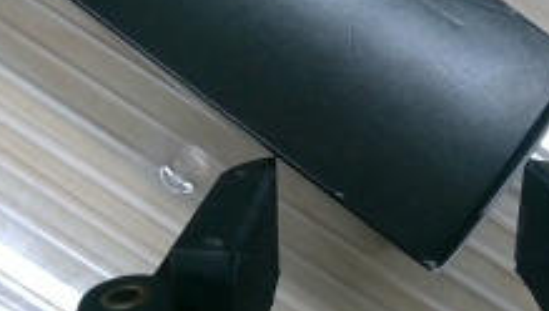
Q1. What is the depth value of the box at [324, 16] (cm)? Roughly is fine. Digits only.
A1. 11

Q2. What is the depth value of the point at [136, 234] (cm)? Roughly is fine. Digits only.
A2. 16

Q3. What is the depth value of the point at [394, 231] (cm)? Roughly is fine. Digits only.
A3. 11

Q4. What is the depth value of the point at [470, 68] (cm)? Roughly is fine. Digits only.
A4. 11

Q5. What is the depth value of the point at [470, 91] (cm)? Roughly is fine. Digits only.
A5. 11

